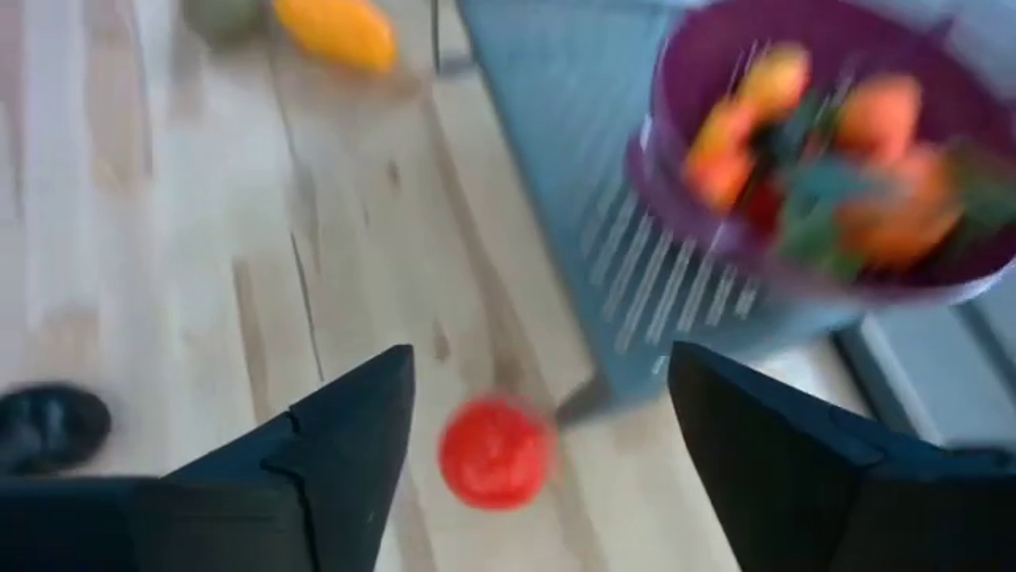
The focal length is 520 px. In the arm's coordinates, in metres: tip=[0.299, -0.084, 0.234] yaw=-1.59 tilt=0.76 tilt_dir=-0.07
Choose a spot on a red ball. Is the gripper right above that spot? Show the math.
Red ball: at (499, 437)
Going straight down, the gripper lands at: (509, 447)
Error right in the picture ≈ -0.005 m
Error up in the picture ≈ 0.005 m
Picture right, in the arm's axes = (cos(yaw), sin(yaw)) = (cos(-1.59), sin(-1.59)) = (-0.019, -1.000)
Picture up, in the arm's axes = (-sin(yaw), cos(yaw)) = (1.000, -0.019)
Move = error right * picture right + error up * picture up = -0.005 * (-0.019, -1.000) + 0.005 * (1.000, -0.019) = (0.005, 0.005) m
Goal = tip + move = (0.299, -0.084) + (0.005, 0.005) = (0.304, -0.079) m
Distance to move = sqrt(0.005^2 + 0.005^2) = 0.007 m
Lined up (within 0.02 m)? 0.007 < 0.02, so yes
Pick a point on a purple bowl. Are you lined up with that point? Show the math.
Purple bowl: at (869, 45)
Going straight down, the gripper lands at: (509, 447)
Error right in the picture ≈ 0.159 m
Error up in the picture ≈ 0.165 m
Picture right, in the arm's axes = (cos(yaw), sin(yaw)) = (cos(-1.59), sin(-1.59)) = (-0.019, -1.000)
Picture up, in the arm's axes = (-sin(yaw), cos(yaw)) = (1.000, -0.019)
Move = error right * picture right + error up * picture up = 0.159 * (-0.019, -1.000) + 0.165 * (1.000, -0.019) = (0.162, -0.162) m
Goal = tip + move = (0.299, -0.084) + (0.162, -0.162) = (0.461, -0.246) m
Distance to move = sqrt(0.162^2 + (-0.162)^2) = 0.229 m
Lined up (within 0.02 m)? 0.229 >= 0.02, so no
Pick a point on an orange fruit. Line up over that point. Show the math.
Orange fruit: at (340, 29)
Going straight down, the gripper lands at: (509, 447)
Error right in the picture ≈ -0.128 m
Error up in the picture ≈ 0.314 m
Picture right, in the arm's axes = (cos(yaw), sin(yaw)) = (cos(-1.59), sin(-1.59)) = (-0.019, -1.000)
Picture up, in the arm's axes = (-sin(yaw), cos(yaw)) = (1.000, -0.019)
Move = error right * picture right + error up * picture up = -0.128 * (-0.019, -1.000) + 0.314 * (1.000, -0.019) = (0.316, 0.122) m
Goal = tip + move = (0.299, -0.084) + (0.316, 0.122) = (0.615, 0.038) m
Distance to move = sqrt(0.316^2 + 0.122^2) = 0.339 m
Lined up before the move (within 0.02 m)? 0.339 >= 0.02, so no
